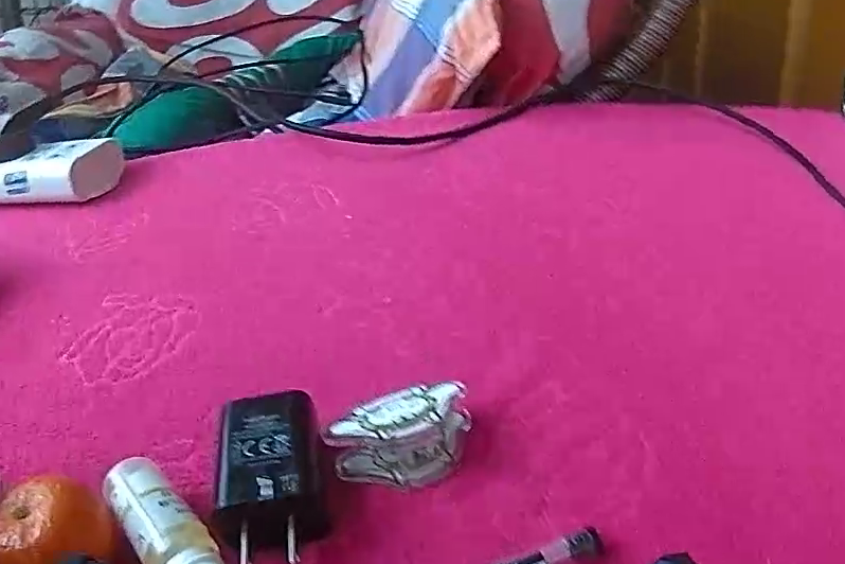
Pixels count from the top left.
Does the black charger measure narrower than 0.04 m? Format: JSON
=> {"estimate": true}
Which way, right or left, should the black charger be shifted to be centred horizontally in the image? Format: JSON
=> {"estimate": "right"}
